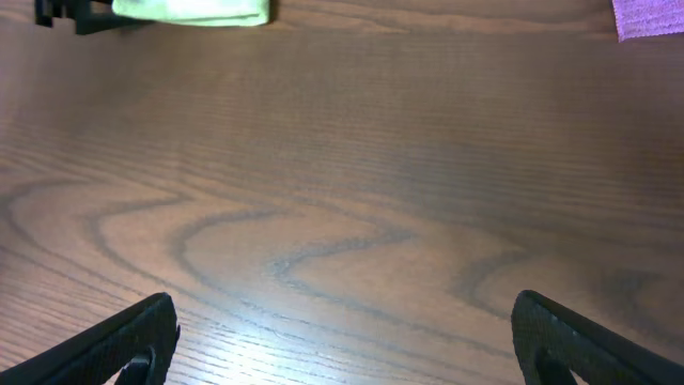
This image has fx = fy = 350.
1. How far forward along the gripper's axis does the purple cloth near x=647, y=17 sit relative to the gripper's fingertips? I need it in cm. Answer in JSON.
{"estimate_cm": 21.7}
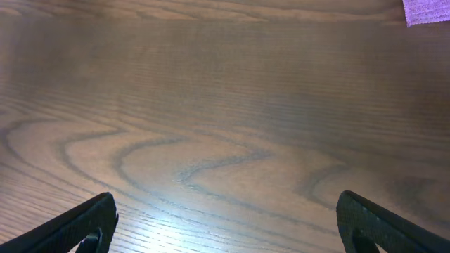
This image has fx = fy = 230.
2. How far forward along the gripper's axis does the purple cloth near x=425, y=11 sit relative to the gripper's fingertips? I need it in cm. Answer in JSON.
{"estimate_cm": 21.7}
